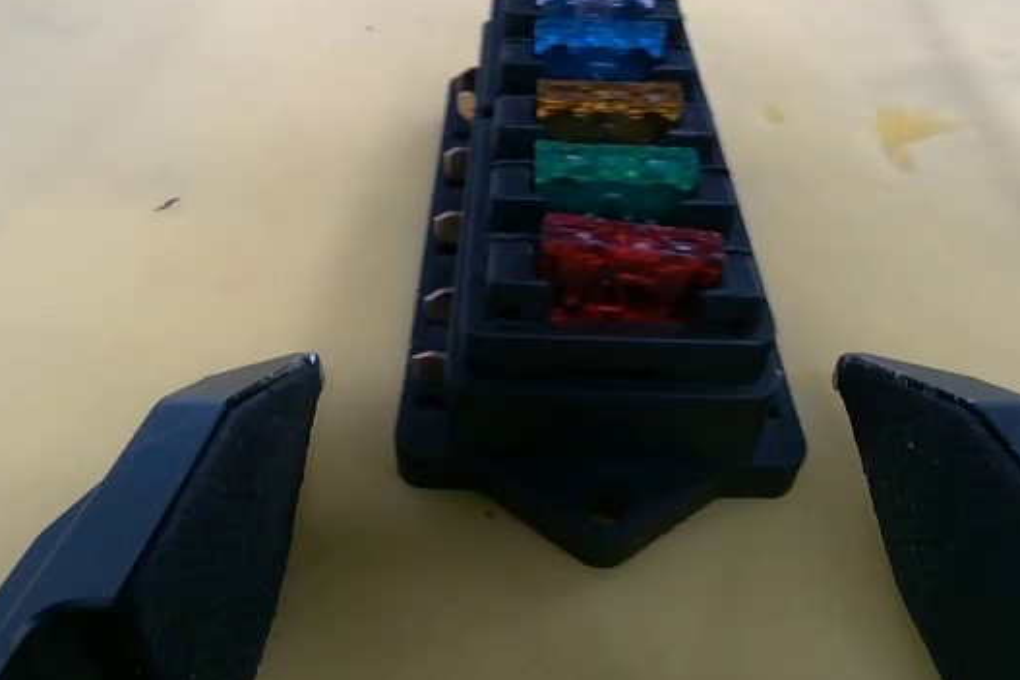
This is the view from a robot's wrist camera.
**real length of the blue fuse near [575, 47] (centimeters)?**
Somewhere around 2.1 centimeters.

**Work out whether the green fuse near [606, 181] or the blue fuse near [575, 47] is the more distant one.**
My answer is the blue fuse.

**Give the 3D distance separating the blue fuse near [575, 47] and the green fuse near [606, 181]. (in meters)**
Somewhere around 0.033 meters.

